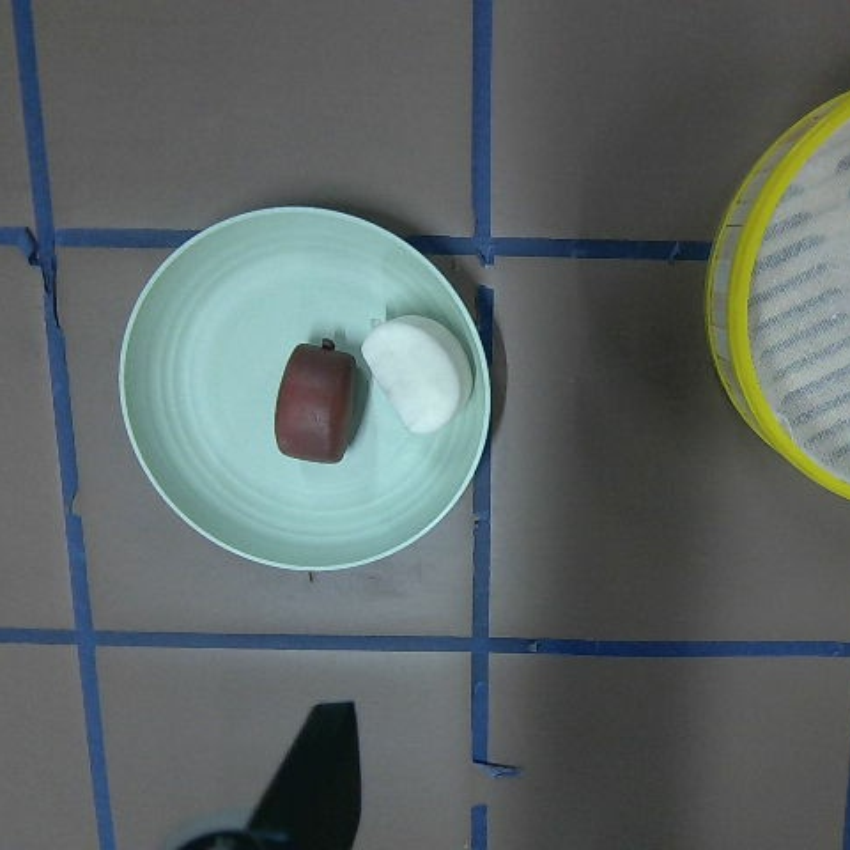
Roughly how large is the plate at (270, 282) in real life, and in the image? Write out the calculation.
Actual size ≈ 19.7 cm
Edges: (119, 388), (489, 388)
Apparent size = 489 − 119 = 370 px
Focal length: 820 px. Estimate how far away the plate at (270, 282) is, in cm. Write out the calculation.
Depth = focal length × actual size / apparent size = 820 × 19.7 / 370 = 43.7 cm
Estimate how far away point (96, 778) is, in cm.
51.9
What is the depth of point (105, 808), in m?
0.52
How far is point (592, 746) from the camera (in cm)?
51.6
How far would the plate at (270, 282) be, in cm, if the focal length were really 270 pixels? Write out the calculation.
Depth = focal length × actual size / apparent size = 270 × 19.7 / 370 = 14.4 cm
